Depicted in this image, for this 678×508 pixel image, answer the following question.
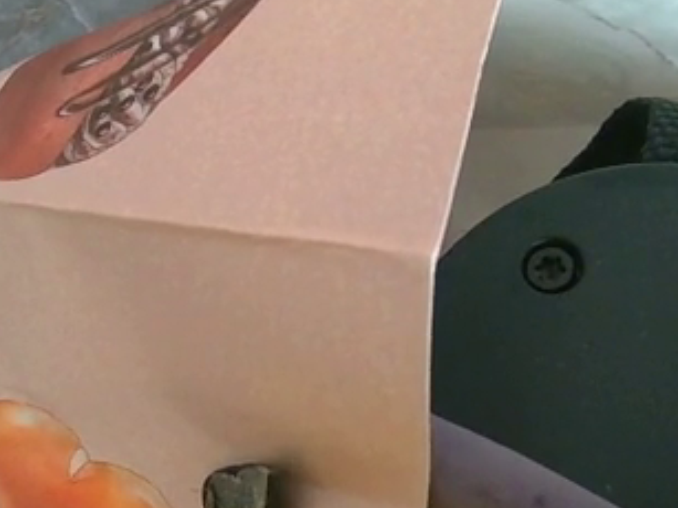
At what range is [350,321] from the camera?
0.239 feet

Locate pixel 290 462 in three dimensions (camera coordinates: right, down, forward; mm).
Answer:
(-5, 20, 84)

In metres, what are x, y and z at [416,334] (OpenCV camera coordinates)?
(0.006, 0.006, 0.068)

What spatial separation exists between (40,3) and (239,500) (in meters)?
0.291

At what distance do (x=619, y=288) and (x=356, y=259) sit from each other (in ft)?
0.121

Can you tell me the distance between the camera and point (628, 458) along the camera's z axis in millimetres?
87

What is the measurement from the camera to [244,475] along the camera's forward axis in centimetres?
8.9

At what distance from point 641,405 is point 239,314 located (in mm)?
41

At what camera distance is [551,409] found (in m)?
0.091

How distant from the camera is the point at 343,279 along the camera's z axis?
72 millimetres

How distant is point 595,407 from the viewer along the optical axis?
90mm

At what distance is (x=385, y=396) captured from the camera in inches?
2.82

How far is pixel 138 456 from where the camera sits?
103mm

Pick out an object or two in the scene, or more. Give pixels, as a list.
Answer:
- bag (206, 208)
